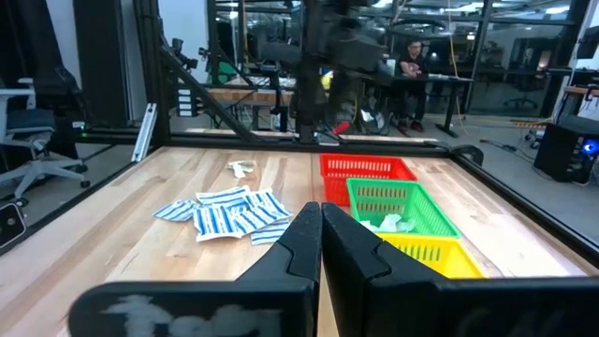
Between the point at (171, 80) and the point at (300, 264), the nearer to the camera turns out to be the point at (300, 264).
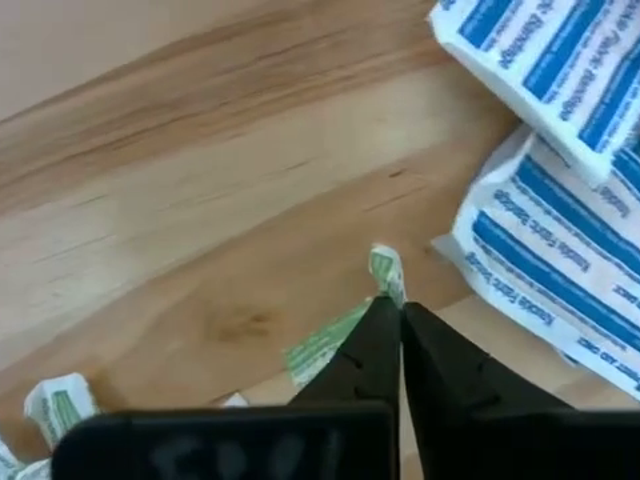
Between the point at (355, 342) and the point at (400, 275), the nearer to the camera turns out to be the point at (355, 342).
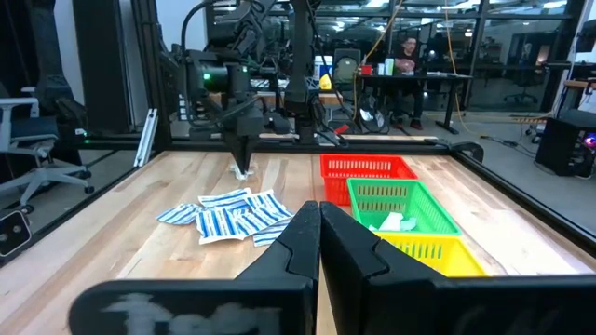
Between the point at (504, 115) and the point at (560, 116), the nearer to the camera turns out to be the point at (560, 116).
